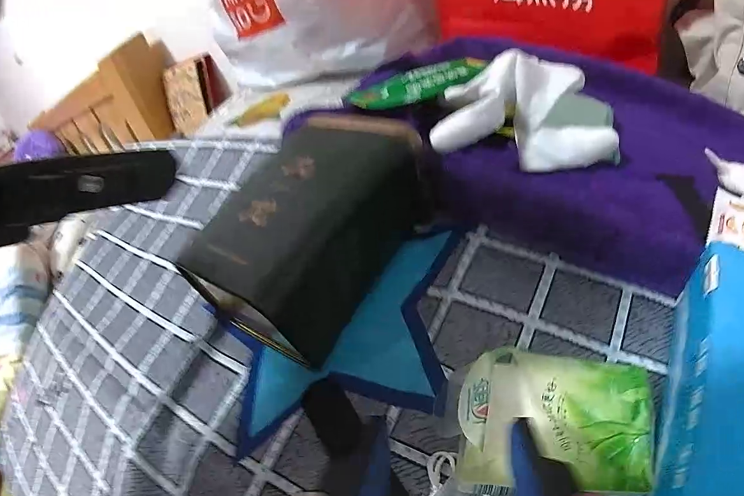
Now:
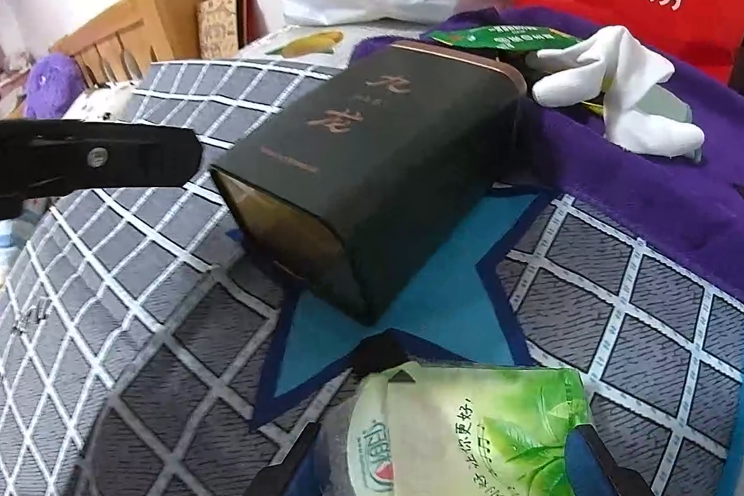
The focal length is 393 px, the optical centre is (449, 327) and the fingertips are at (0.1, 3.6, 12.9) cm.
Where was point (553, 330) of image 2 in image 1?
[466, 354]
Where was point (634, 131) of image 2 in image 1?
[545, 149]
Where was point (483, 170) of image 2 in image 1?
[397, 222]
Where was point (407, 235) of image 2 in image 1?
[329, 297]
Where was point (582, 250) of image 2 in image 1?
[494, 276]
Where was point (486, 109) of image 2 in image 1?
[380, 175]
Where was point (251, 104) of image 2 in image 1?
[212, 182]
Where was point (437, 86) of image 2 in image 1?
[338, 164]
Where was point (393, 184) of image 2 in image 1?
[310, 259]
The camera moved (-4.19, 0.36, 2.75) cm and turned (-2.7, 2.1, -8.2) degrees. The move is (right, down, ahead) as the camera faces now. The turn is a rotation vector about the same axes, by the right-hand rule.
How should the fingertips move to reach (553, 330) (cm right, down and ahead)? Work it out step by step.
Match in image 1: (466, 354)
Lens distortion: small
With the camera's turn undone = (466, 354) rotated by (2.7, -2.1, 8.2) degrees = (449, 337)
Parallax in x = 449 - 553 = -104 px
Pixels from centre = 449 - 449 = 0 px
Depth = (focal length * move right - pixels from centre * move ahead) / parallax = (393 * (-4.19) - 0 * 2.75) / (-104) = (-1646.67 - 0) / (-104) = -1646.67 / (-104) = 15.8 cm
Right of the camera = (x - centre x) * depth / focal length = (553 - 449) * 15.8 / 393 = 4.2 cm
Down from the camera = (y - centre y) * depth / focal length = (330 - 327) * 15.8 / 393 = 0.1 cm
From the fingertips = (right, down, depth) - fingertips = (4.2, 0.1, 15.8) - (0.1, 3.6, 12.9) = (4.1, -3.5, 2.9) cm
Is that point where the fingertips would close? no
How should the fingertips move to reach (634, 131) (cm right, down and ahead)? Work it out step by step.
Match in image 1: (545, 149)
Lens distortion: too large to triangulate
Depth ~ 19.4 cm
Right of the camera ~ 11.0 cm
Down from the camera ~ -11.7 cm
From the fingertips = (right, down, depth) - fingertips = (11.0, -11.7, 19.4) - (0.1, 3.6, 12.9) = (10.9, -15.3, 6.5) cm
Is that point where the fingertips would close? no
